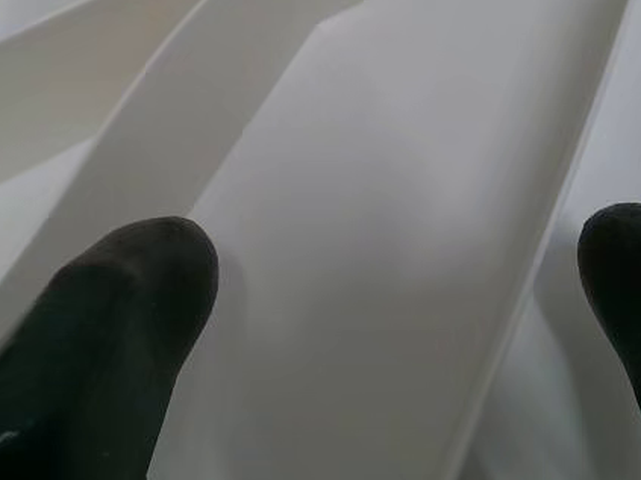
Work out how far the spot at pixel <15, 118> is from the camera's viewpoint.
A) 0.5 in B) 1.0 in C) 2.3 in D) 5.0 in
D) 5.0 in
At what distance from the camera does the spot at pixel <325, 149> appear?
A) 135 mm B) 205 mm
A) 135 mm
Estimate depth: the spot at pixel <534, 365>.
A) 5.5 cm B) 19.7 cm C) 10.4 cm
C) 10.4 cm
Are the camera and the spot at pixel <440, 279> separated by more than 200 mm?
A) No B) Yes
A) No
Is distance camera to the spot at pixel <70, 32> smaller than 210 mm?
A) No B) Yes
B) Yes
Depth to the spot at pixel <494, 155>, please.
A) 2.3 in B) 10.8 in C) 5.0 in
C) 5.0 in
